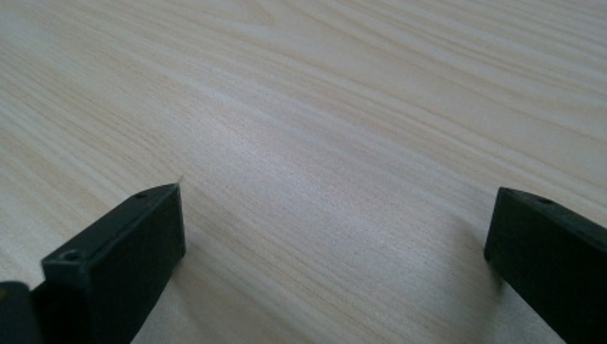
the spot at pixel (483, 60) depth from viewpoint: 134mm
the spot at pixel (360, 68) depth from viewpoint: 132mm
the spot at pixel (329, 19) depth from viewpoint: 146mm
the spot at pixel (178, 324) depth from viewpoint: 87mm
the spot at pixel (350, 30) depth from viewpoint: 142mm
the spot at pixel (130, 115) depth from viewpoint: 120mm
